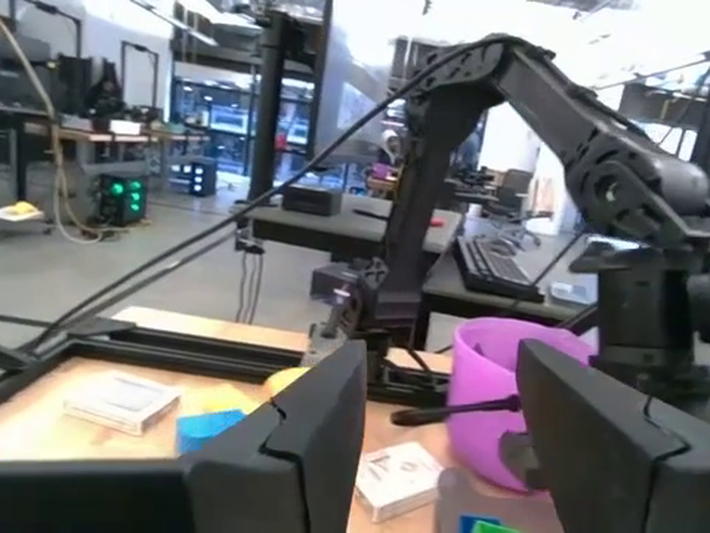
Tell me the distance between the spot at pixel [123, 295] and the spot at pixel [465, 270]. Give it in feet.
approx 8.6 feet
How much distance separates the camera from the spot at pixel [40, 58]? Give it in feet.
Looks like 13.0 feet.
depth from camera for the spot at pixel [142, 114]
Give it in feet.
The spot at pixel [142, 114] sits about 16.4 feet away.
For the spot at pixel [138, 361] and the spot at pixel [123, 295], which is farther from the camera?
The spot at pixel [123, 295] sits farther back.
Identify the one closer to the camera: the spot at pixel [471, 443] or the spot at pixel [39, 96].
The spot at pixel [471, 443] is nearer.
